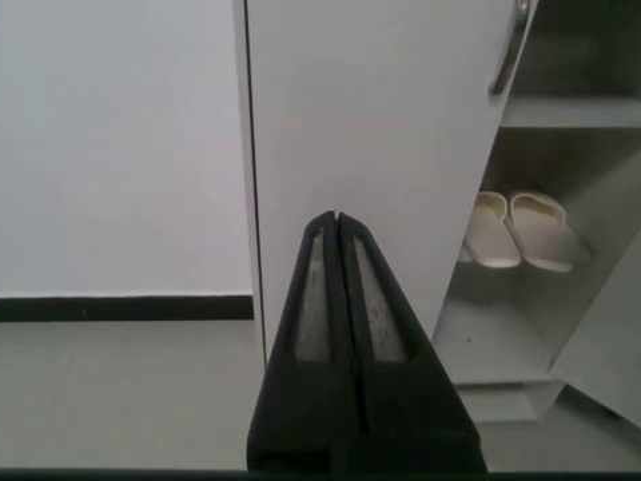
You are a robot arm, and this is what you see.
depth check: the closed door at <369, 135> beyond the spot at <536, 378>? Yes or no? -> no
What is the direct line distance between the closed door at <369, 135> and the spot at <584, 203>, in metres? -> approximately 0.442 m
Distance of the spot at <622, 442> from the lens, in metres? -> approximately 0.831 m
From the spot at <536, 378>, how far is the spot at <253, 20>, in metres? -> approximately 0.711 m
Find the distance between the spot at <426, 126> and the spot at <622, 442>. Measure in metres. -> approximately 0.777 m
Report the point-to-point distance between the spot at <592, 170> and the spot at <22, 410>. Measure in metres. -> approximately 1.072 m
